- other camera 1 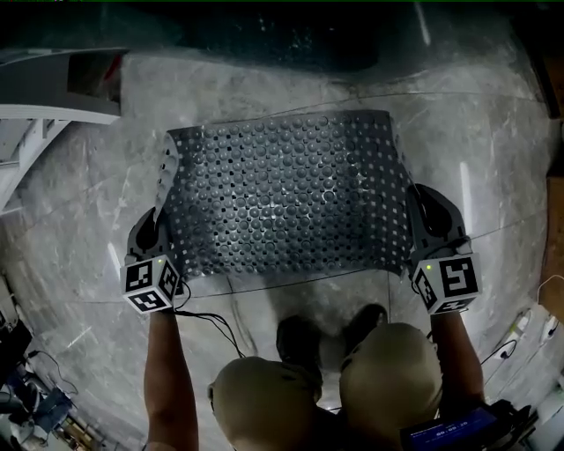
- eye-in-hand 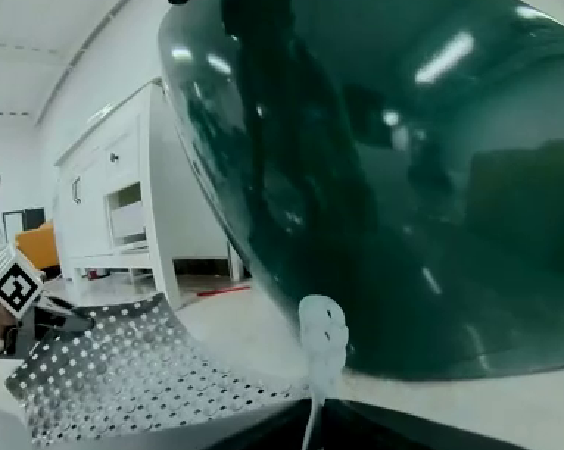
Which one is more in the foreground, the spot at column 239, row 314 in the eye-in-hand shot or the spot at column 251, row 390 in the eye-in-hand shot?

spot at column 251, row 390 in the eye-in-hand shot

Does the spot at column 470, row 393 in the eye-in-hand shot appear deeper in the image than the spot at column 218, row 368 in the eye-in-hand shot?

no

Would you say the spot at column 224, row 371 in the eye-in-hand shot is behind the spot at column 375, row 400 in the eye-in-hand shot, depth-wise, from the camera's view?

yes

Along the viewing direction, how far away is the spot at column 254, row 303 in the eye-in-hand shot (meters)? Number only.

0.662

